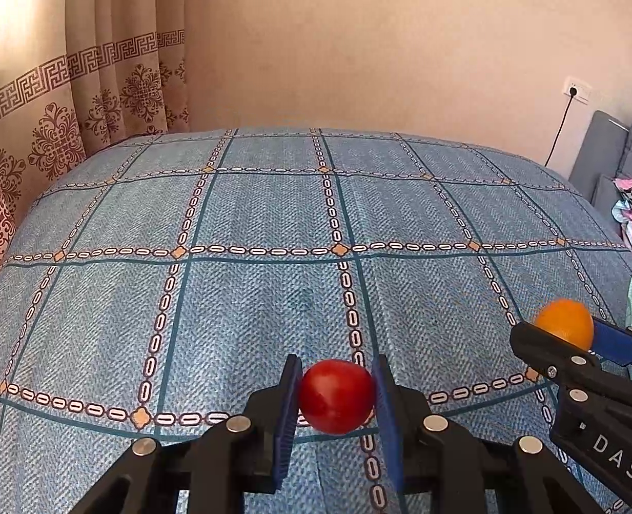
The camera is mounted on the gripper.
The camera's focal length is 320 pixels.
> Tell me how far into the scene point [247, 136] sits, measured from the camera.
Depth: 16.5 in.
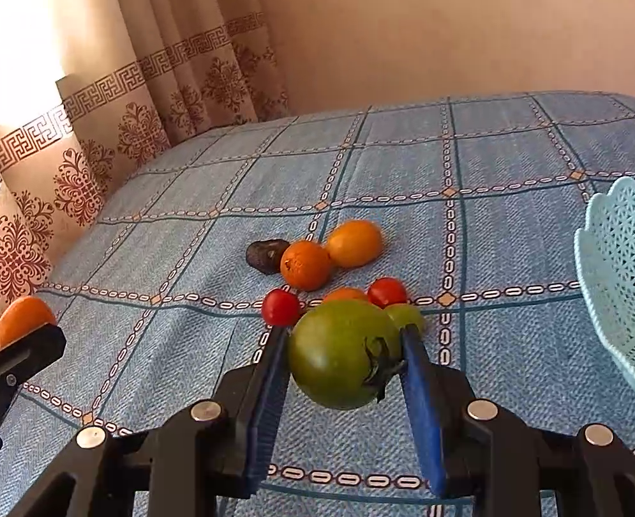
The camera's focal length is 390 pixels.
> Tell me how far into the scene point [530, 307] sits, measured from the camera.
Depth: 9.0 in.
